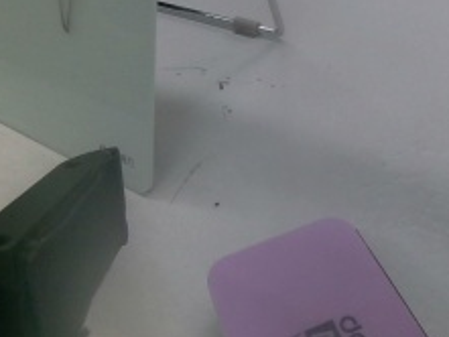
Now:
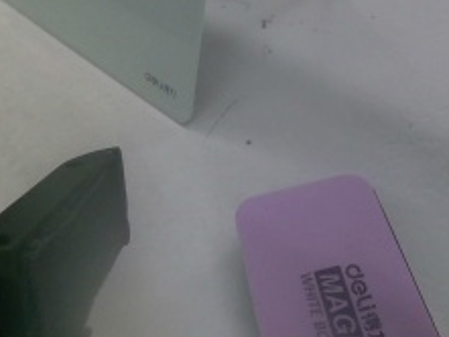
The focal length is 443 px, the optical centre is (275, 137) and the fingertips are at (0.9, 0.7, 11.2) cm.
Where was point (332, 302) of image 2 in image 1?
out of view
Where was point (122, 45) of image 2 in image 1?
[72, 120]
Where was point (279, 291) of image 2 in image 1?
out of view
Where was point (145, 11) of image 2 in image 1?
[93, 80]
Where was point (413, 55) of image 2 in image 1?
[375, 98]
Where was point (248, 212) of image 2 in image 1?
[221, 272]
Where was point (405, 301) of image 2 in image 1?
out of view
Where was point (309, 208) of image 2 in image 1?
[290, 259]
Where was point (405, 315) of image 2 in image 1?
out of view
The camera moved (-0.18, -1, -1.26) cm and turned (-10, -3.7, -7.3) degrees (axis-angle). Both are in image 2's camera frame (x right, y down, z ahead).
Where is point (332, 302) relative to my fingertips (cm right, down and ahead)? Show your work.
Match in image 1: out of view, so can't triangulate
Depth ≈ 13.5 cm
Right of the camera = (x − centre x) × depth / focal length = (332 − 275) × 13.5 / 443 = 1.7 cm
Down from the camera = (y − centre y) × depth / focal length = (302 − 137) × 13.5 / 443 = 5.0 cm
Offset = (right, down, depth) − fingertips = (1.7, 5.0, 13.5) − (0.9, 0.7, 11.2) = (0.8, 4.3, 2.3) cm
If I closed now, would that point be between the fingertips? no
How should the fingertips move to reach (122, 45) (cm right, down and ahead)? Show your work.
Match in image 1: (72, 120)
Lens distortion: small
Without the rotation = (72, 120) rotated by (10, 3.7, 7.3) degrees = (109, 19)
Shift in y = 19 − 45 = -26 px
Pixels from centre = 19 − 137 = -118 px
Depth = (focal length × move down − pixels from centre × move ahead) / shift = (443 × (-1) − (-118) × (-1.26)) / (-26) = (-443 − 148.68) / (-26) = -591.68 / (-26) = 22.8 cm
Right of the camera = (x − centre x) × depth / focal length = (122 − 275) × 22.8 / 443 = -7.9 cm
Down from the camera = (y − centre y) × depth / focal length = (45 − 137) × 22.8 / 443 = -4.7 cm
Offset = (right, down, depth) − fingertips = (-7.9, -4.7, 22.8) − (0.9, 0.7, 11.2) = (-8.8, -5.4, 11.6) cm
If I closed now, would that point be between the fingertips? no
